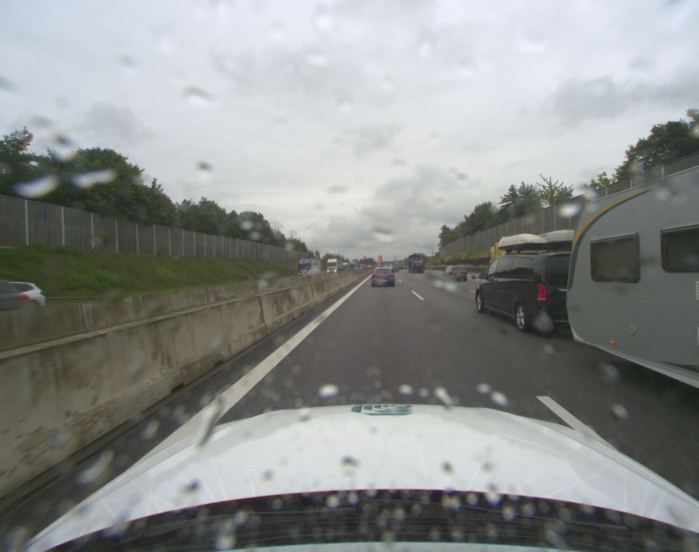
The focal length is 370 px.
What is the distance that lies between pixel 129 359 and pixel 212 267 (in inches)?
2634

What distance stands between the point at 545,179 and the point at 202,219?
62696 mm

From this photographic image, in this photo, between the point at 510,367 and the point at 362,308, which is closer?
the point at 510,367

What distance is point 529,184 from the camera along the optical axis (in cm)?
7227

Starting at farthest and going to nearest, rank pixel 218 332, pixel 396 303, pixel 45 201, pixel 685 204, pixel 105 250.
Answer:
1. pixel 105 250
2. pixel 45 201
3. pixel 396 303
4. pixel 218 332
5. pixel 685 204

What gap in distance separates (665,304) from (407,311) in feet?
28.1

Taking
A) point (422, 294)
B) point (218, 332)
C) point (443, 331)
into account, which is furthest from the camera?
point (422, 294)

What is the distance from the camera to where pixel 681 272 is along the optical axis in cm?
353

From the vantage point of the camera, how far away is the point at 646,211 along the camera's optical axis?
3.92 m

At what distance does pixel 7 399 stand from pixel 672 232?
5890 millimetres

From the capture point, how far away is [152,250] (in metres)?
57.6

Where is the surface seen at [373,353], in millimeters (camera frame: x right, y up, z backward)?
(443, -1339, -6546)

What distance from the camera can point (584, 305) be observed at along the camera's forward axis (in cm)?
603

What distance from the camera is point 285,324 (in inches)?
390

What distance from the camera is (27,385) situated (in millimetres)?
3016

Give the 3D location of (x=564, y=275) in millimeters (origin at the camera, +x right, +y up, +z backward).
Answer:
(3787, 5, -6254)

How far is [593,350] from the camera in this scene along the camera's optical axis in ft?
17.7

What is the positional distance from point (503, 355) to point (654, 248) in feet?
9.28

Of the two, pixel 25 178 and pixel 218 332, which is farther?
pixel 25 178

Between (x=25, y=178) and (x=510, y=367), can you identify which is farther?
(x=25, y=178)

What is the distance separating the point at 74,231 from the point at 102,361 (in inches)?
1932

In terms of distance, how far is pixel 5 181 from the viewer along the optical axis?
1534 inches

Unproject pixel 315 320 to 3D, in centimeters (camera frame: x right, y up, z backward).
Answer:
(-90, -123, -1068)
